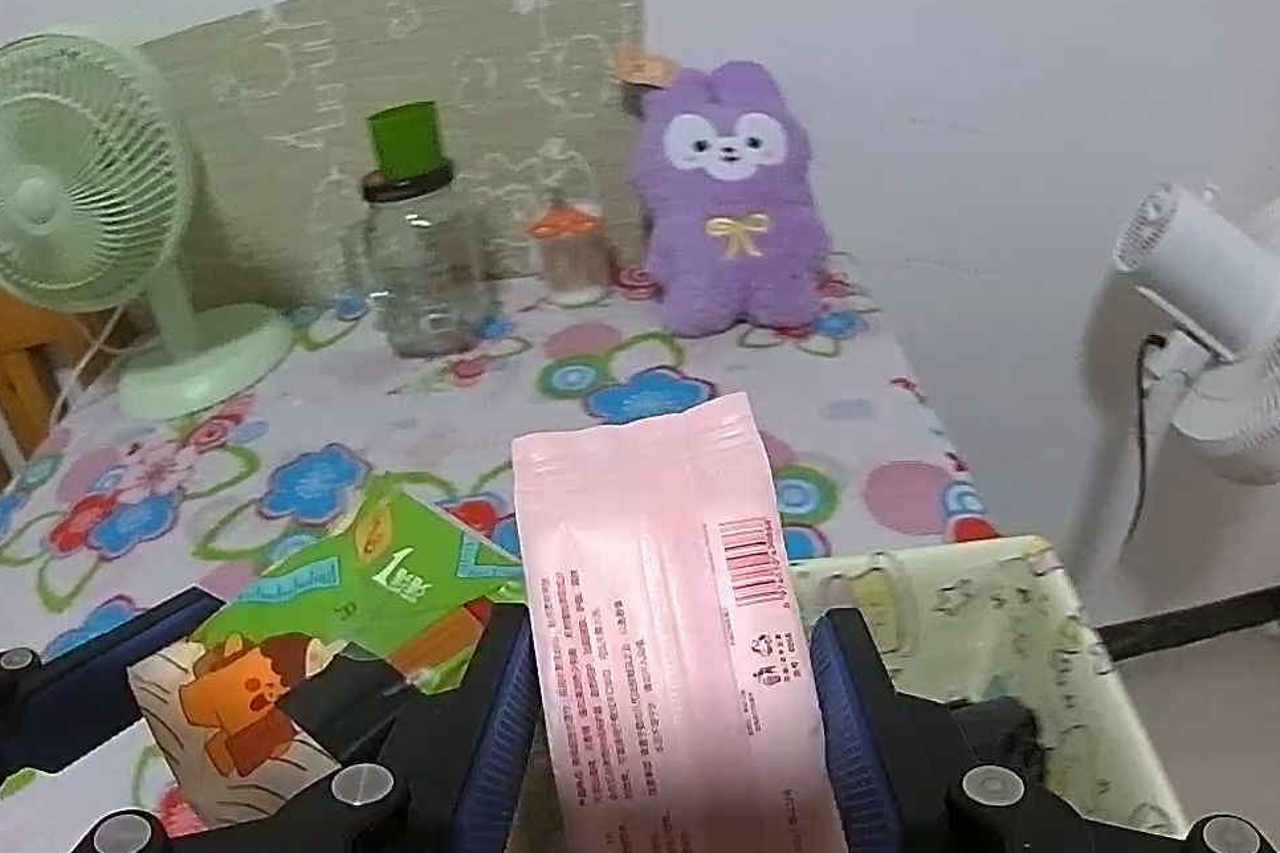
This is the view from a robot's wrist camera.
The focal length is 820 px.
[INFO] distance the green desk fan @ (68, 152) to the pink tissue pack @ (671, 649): 536 mm.
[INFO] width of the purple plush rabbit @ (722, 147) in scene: 119 mm.
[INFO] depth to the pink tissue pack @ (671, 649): 110 mm.
